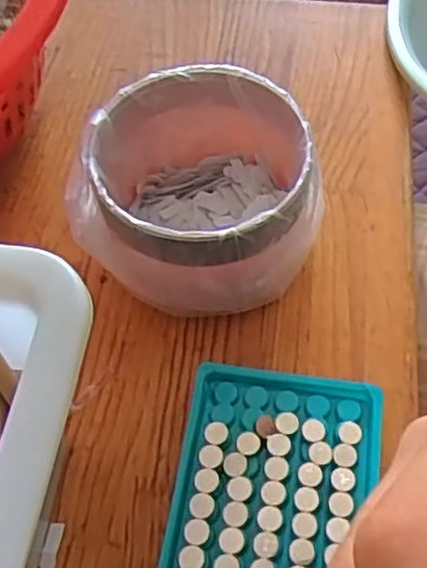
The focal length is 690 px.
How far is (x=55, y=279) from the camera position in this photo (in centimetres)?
26.6

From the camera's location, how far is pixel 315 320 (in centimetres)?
39.1

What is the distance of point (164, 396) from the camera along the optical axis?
14.65 inches

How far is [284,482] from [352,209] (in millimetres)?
180

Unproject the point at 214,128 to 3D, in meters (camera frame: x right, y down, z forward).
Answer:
(0.001, -0.092, 0.406)

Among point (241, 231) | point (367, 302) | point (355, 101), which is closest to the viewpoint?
point (241, 231)

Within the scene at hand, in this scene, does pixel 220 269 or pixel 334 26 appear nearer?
pixel 220 269

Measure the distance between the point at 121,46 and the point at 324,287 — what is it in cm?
24.9

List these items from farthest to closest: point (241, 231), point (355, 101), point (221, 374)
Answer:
1. point (355, 101)
2. point (221, 374)
3. point (241, 231)

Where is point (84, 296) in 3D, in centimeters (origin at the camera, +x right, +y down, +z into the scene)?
(-4.8, 0.5, 26.4)

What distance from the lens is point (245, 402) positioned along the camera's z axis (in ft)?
1.158

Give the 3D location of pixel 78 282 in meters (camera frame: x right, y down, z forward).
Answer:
(-0.051, -0.001, 0.267)

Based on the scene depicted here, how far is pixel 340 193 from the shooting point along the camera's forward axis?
0.433 meters

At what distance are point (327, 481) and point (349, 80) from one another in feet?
0.939

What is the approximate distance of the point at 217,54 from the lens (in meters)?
0.505

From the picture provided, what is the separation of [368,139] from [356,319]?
135 mm

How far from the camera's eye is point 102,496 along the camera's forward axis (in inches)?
13.65

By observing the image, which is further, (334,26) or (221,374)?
(334,26)

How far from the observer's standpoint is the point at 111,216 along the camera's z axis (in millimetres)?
334

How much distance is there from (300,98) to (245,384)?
0.222 m

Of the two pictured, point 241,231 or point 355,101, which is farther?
point 355,101

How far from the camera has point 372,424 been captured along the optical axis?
13.45 inches

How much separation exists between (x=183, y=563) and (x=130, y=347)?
0.399 feet
